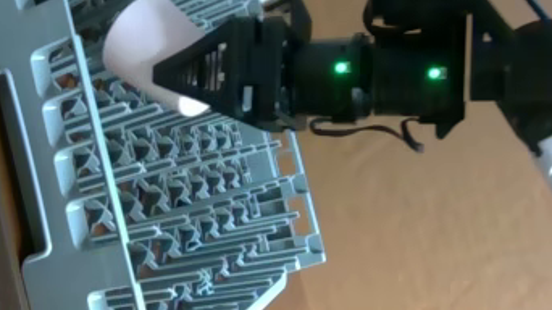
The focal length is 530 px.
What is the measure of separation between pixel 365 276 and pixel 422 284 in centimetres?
9.3

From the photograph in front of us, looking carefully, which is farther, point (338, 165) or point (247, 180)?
point (338, 165)

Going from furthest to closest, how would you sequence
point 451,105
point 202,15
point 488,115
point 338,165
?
point 338,165 → point 488,115 → point 202,15 → point 451,105

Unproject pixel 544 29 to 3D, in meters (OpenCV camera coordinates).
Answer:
(0.152, -0.072, 0.326)

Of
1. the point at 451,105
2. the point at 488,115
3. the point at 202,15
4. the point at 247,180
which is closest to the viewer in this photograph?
the point at 451,105

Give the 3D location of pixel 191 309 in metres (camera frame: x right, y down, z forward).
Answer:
(-0.097, 0.175, 0.585)

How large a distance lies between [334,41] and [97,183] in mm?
199

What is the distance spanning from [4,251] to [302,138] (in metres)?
0.663

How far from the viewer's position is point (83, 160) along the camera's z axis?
0.381 m

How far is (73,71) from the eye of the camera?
1.235ft

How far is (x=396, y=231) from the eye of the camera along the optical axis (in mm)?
938

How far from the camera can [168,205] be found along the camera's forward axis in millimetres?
589

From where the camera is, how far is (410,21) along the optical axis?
0.360m

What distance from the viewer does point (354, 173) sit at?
0.952 m

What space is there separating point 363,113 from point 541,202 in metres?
0.610

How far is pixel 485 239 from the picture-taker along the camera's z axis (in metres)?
0.897

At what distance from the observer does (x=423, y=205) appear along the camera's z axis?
3.025 feet

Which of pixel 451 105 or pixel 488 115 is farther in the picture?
pixel 488 115

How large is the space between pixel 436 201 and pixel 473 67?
0.613 meters

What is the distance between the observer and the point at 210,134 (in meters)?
0.717

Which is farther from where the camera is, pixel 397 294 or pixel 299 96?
pixel 397 294

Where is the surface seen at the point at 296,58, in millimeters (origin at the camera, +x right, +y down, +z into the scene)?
(13, -67, 375)

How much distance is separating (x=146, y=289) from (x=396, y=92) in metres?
0.306
